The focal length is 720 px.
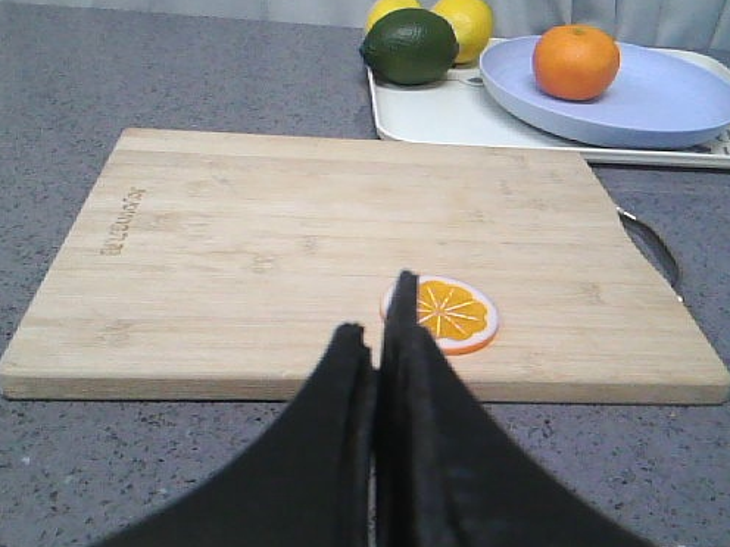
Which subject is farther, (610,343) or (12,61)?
(12,61)

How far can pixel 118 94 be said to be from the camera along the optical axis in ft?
1.938

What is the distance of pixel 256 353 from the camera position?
13.06 inches

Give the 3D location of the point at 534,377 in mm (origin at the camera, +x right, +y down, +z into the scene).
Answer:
(78, 47, 332)

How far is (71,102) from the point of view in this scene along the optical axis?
571 mm

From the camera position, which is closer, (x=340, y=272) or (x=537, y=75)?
(x=340, y=272)

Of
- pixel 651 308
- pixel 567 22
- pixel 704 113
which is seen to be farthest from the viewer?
pixel 567 22

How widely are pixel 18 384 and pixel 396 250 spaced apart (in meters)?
0.195

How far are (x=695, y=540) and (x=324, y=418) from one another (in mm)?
253

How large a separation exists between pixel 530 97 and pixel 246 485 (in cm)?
61.3

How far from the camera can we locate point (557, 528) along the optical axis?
6.7cm

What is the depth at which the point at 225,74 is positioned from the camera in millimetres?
644

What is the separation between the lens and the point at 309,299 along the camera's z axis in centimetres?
36.6

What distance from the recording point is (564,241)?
0.425m

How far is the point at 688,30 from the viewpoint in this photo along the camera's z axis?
2.673 ft

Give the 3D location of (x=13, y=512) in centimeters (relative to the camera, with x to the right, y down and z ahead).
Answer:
(-12.8, 8.7, 27.9)

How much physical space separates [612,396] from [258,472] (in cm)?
29.4

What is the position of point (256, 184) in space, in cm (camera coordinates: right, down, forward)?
(-6.8, -5.6, 45.4)

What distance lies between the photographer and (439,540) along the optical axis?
0.071m

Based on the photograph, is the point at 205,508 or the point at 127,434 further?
the point at 127,434

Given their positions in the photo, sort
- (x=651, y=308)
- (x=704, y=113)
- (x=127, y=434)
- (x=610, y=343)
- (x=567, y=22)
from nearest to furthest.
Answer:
1. (x=127, y=434)
2. (x=610, y=343)
3. (x=651, y=308)
4. (x=704, y=113)
5. (x=567, y=22)

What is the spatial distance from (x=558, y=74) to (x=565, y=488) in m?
0.585

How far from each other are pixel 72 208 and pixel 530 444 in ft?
0.993
